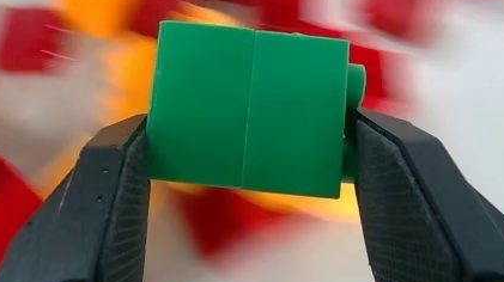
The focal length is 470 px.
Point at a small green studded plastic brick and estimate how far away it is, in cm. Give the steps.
Location: (252, 110)
Edge pixels: (151, 98), (344, 121)
Apparent size = √((344 - 151)² + (121 - 98)²) = 194 px
True size ≈ 3.8 cm
Depth = focal length × true size / apparent size = 470 × 3.8 / 194 = 9.2 cm
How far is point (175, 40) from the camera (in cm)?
9.5
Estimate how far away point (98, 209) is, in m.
0.066
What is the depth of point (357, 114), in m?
0.094
